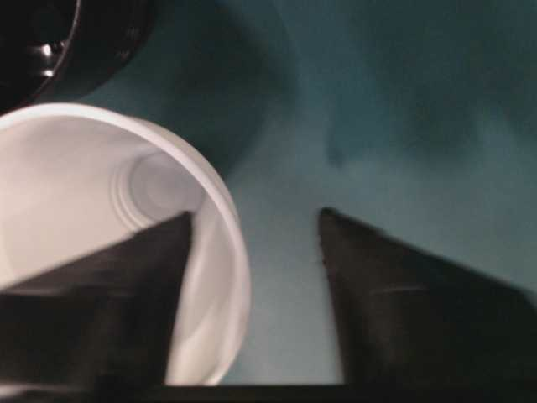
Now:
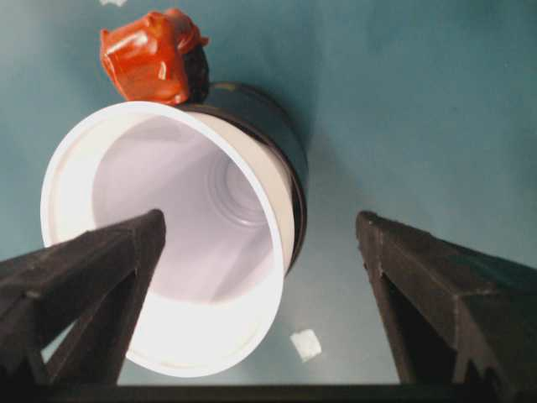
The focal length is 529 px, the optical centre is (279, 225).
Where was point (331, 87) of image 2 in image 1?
out of view
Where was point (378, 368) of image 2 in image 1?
[292, 284]
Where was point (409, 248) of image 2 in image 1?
on the gripper
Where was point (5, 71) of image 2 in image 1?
out of view
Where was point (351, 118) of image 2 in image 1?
out of view
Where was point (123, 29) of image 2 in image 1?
out of view
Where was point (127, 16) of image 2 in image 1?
out of view
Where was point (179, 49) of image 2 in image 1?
out of view
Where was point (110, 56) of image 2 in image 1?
out of view
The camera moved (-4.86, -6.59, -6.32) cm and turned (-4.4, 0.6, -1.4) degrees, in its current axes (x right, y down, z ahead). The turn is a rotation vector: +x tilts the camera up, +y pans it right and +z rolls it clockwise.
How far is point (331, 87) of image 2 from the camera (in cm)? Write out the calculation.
Match in image 1: out of view, so can't triangulate
Estimated depth ≈ 21.6 cm
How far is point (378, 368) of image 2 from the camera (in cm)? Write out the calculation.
Match in image 1: (292, 284)
Lens distortion: small
Without the rotation = (292, 284) rotated by (4.4, -0.6, 1.4) degrees = (285, 243)
Disparity in y = 243 − 368 = -125 px
Pixels from centre = 243 − 225 = 18 px
Depth = (focal length × move down − pixels from centre × move ahead) ÷ disparity = (529 × (-6.59) − 18 × (-6.32)) ÷ (-125) = (-3486.11 − (-113.76)) ÷ (-125) = -3372.35 ÷ (-125) = 27.0 cm
